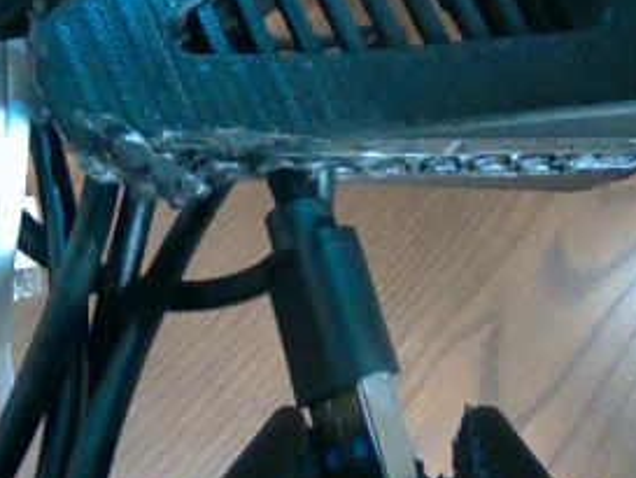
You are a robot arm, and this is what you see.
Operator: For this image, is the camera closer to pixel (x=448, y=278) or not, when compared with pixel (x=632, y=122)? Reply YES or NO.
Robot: NO
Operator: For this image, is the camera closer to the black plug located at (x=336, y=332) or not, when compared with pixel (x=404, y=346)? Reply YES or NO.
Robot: YES
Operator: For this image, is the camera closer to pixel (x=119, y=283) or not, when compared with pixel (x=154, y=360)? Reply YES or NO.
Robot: YES
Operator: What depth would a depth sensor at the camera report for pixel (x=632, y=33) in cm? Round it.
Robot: 8
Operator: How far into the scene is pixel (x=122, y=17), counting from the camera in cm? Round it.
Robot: 9
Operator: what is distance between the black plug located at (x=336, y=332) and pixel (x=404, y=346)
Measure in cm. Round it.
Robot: 28
